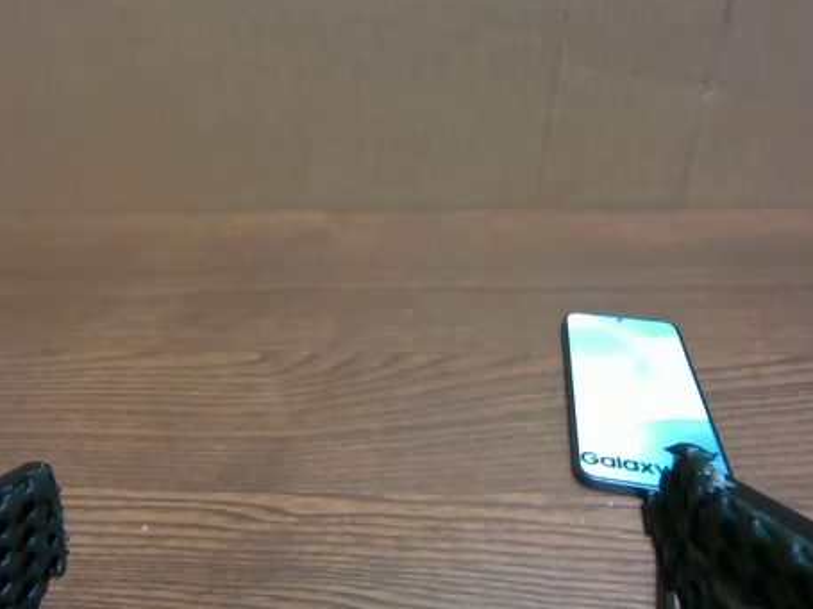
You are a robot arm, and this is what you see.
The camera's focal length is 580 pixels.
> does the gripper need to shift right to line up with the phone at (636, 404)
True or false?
true
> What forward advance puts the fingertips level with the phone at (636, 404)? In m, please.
~0.203 m
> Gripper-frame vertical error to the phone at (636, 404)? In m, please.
0.137 m down
